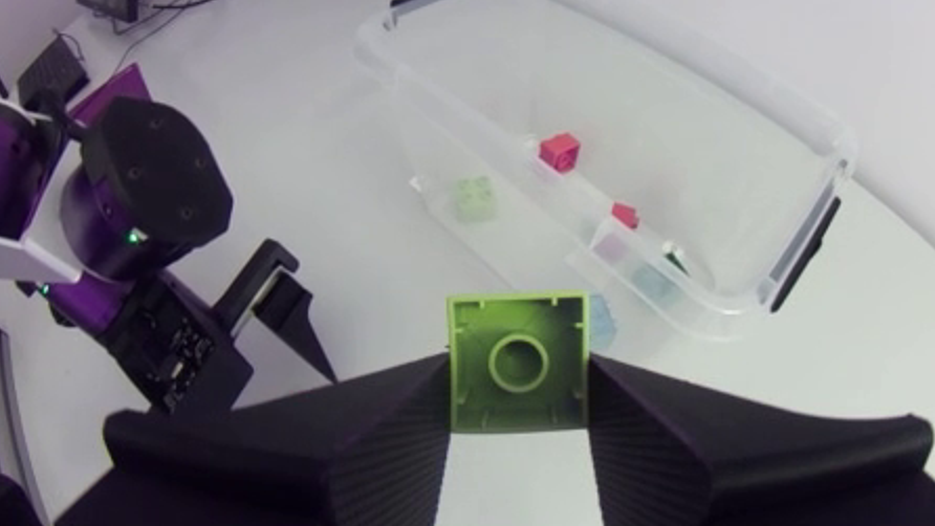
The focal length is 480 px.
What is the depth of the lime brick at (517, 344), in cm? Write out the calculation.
Real size ≈ 2.9 cm
Opposite edges: (516, 295), (521, 429)
Apparent size = √((521 - 516)² + (429 - 295)²) = 134 px
Distance from the camera = focal length · real size / apparent size = 480 · 2.9 / 134 = 10.4 cm
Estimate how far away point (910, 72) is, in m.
0.357
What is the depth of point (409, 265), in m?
0.378
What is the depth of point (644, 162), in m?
0.378
